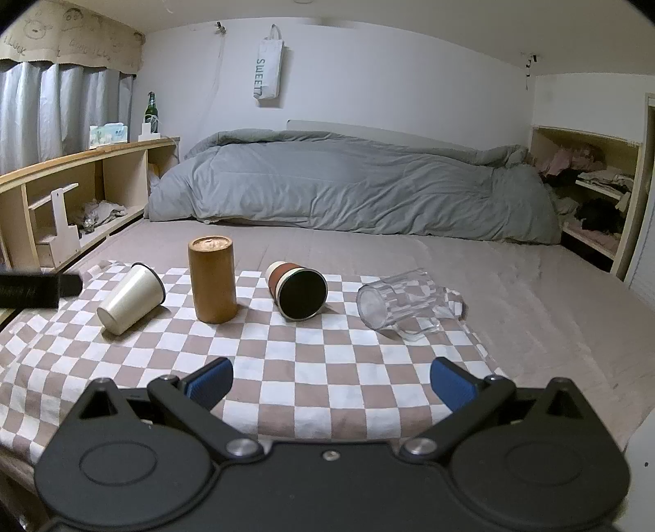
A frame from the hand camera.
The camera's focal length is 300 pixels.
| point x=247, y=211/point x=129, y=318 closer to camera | Point x=129, y=318. |
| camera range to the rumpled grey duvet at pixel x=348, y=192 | 1.141 m. |
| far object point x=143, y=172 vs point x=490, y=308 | Point x=143, y=172. |
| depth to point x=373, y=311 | 0.460 m. |
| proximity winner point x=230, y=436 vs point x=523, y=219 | Point x=230, y=436. |
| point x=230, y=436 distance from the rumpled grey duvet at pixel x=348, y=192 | 1.151 m. |
